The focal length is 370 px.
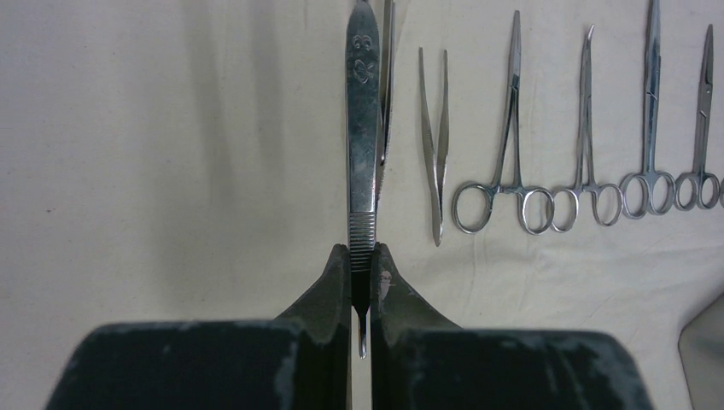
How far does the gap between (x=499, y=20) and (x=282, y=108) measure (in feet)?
0.432

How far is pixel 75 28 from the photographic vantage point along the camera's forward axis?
13.9 centimetres

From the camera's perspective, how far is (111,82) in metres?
0.144

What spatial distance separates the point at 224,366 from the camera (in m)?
0.032

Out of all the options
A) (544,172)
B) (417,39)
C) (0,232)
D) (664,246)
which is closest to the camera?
(0,232)

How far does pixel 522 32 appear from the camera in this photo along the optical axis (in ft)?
0.687

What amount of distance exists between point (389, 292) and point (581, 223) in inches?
7.73

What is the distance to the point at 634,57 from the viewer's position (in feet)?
0.796

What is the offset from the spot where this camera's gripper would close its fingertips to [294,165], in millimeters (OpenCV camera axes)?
(-32, -37, 21)

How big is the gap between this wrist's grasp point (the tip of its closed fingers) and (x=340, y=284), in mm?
50

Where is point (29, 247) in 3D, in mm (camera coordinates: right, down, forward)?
(-128, 15, 138)

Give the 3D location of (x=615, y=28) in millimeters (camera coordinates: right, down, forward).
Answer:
(159, -114, 234)

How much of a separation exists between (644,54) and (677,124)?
0.060 m

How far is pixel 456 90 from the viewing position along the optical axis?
0.647ft

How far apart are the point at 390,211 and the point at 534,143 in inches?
3.93

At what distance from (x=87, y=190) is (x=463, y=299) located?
0.611 ft

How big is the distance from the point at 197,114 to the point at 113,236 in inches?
2.34

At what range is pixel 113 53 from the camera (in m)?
0.143

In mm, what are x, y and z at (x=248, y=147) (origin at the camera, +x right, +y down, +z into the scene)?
(-53, -26, 163)

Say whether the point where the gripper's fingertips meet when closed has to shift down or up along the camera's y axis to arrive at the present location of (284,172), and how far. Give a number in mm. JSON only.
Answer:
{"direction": "up", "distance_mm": 34}

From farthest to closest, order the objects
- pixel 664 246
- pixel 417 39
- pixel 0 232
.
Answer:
1. pixel 664 246
2. pixel 417 39
3. pixel 0 232

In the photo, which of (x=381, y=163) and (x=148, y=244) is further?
(x=381, y=163)

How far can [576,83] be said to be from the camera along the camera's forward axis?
0.227 m

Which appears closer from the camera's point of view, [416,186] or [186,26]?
[186,26]

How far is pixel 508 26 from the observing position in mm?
206

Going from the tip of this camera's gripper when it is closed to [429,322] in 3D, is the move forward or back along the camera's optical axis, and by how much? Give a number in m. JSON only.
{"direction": "back", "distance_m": 0.074}

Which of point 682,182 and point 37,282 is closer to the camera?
point 37,282
